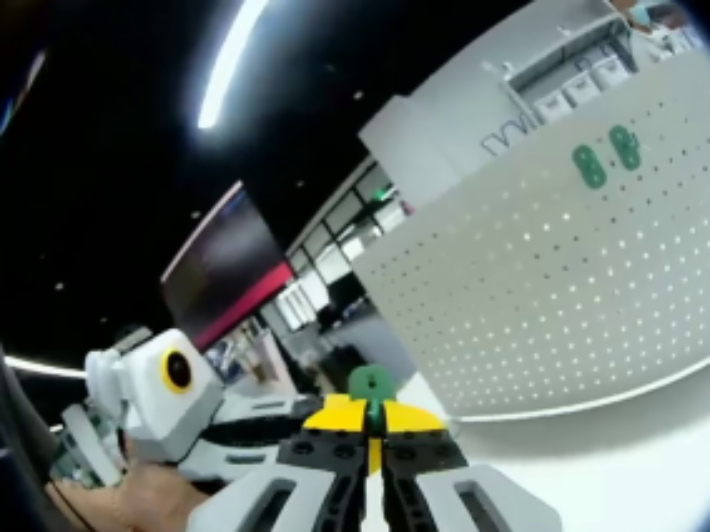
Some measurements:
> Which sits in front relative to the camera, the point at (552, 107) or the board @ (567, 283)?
the board @ (567, 283)
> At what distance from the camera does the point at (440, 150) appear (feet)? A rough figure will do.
8 feet
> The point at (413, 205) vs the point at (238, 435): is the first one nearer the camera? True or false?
false
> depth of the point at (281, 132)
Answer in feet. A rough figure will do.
8 feet
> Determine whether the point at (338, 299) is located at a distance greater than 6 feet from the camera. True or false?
true
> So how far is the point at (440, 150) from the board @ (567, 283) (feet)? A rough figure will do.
9 feet
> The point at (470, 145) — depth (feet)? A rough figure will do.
8 feet
